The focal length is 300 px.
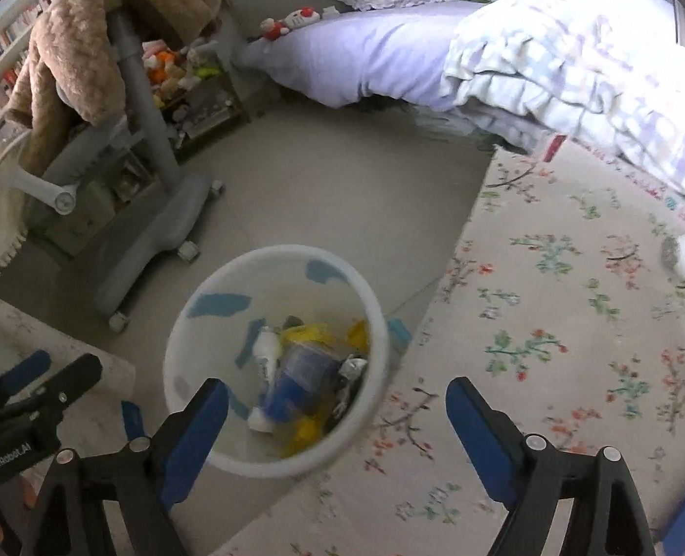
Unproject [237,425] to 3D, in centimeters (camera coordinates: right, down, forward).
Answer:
(-10.5, 14.6, 26.2)

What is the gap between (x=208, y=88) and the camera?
121.8 cm

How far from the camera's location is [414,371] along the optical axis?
16.4 centimetres

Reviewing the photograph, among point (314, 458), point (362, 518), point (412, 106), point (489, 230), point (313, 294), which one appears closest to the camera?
point (362, 518)

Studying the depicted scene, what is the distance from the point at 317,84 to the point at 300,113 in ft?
1.28

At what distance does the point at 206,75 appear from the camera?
108.4 cm

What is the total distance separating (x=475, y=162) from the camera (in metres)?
0.74

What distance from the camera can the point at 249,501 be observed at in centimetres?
38.8

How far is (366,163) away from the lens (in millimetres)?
833

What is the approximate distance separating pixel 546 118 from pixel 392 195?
47.0cm

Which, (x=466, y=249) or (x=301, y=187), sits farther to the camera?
(x=301, y=187)

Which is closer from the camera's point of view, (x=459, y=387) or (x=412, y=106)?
(x=459, y=387)

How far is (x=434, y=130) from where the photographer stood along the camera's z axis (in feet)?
2.58

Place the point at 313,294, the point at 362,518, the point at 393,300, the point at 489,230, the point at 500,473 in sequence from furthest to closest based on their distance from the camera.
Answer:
1. the point at 393,300
2. the point at 313,294
3. the point at 489,230
4. the point at 362,518
5. the point at 500,473

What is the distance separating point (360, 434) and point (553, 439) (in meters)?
0.11

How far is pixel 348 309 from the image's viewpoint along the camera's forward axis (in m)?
0.27

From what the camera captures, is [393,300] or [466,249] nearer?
[466,249]

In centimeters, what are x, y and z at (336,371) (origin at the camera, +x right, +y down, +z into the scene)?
(-0.5, 8.7, 27.3)

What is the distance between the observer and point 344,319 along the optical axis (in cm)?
30.3

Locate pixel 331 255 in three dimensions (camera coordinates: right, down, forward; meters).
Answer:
(-0.009, -0.017, 0.236)

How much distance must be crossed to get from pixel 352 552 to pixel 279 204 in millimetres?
818

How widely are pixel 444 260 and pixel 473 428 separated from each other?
530mm

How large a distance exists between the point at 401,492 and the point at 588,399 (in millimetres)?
119
